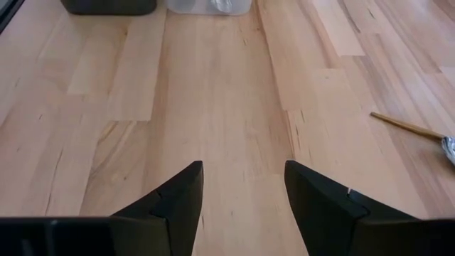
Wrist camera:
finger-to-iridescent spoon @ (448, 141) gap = 0.243 m.
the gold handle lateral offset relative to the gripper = Right 0.198 m.
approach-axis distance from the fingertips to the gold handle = 0.142 m.
